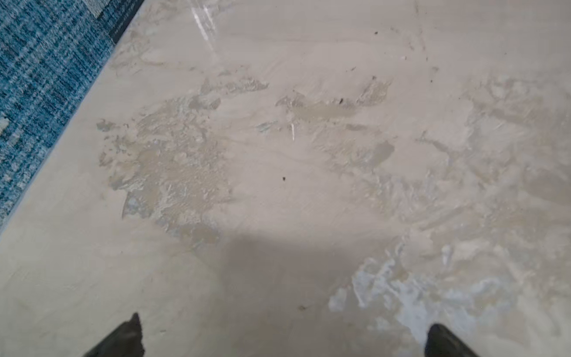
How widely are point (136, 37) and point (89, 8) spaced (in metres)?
0.100

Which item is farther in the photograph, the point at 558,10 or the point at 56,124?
the point at 56,124

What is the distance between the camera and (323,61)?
8.23 inches

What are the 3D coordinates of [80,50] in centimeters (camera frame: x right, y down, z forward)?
(-21.9, -12.8, 31.0)

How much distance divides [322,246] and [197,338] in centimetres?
7.4

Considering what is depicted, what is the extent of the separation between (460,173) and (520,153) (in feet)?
0.104

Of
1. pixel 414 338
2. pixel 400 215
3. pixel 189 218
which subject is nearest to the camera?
pixel 414 338

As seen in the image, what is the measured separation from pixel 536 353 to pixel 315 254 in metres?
0.094

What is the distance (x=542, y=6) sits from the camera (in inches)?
7.56

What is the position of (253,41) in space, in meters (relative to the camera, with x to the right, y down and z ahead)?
(-0.026, -0.103, 0.234)

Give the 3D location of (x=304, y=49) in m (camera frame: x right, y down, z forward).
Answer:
(0.014, -0.090, 0.218)

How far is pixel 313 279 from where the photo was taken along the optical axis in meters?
0.145

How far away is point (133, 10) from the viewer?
370mm

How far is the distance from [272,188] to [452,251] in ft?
0.317

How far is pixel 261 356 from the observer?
0.442 ft

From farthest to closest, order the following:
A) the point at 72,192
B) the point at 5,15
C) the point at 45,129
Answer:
the point at 45,129 > the point at 5,15 > the point at 72,192

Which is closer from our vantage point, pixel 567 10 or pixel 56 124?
pixel 567 10

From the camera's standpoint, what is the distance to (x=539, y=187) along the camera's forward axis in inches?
5.64

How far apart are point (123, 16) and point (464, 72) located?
1.237 feet

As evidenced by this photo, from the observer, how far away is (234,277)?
0.504 ft

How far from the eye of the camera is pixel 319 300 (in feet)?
0.461

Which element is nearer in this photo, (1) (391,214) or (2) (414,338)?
(2) (414,338)

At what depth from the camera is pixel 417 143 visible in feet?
0.546
